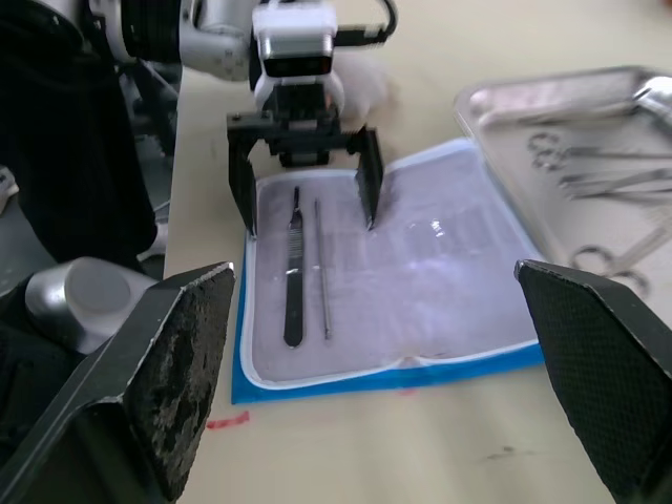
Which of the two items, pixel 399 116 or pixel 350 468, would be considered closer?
pixel 350 468

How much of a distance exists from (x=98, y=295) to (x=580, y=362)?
410 mm

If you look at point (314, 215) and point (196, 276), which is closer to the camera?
point (196, 276)

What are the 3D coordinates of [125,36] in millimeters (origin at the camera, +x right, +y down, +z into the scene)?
(-158, -158, 304)

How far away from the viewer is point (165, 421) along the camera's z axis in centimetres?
6.2

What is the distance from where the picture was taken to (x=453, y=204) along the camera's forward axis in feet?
0.929

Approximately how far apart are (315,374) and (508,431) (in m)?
0.098

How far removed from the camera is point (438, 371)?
8.19 inches

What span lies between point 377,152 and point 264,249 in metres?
0.100

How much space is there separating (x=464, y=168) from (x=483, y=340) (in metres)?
0.139

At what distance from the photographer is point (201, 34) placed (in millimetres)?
307

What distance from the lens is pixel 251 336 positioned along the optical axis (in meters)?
0.230

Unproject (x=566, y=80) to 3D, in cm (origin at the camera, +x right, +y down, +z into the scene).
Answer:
(20.2, -14.6, 35.6)

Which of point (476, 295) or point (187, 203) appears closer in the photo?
point (476, 295)

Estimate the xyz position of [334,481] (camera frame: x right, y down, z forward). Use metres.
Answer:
(-0.001, 0.107, 0.185)

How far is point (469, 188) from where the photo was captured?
29.2cm

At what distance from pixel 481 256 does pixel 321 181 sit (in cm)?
12.4

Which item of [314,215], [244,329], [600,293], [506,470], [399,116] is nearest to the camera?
[600,293]

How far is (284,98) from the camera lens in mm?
271

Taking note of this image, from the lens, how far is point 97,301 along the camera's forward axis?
378 mm

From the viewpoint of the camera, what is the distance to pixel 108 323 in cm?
37.0

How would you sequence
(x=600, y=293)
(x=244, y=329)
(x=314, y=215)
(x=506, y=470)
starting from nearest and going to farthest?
1. (x=600, y=293)
2. (x=506, y=470)
3. (x=244, y=329)
4. (x=314, y=215)

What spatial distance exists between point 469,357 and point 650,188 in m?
0.218
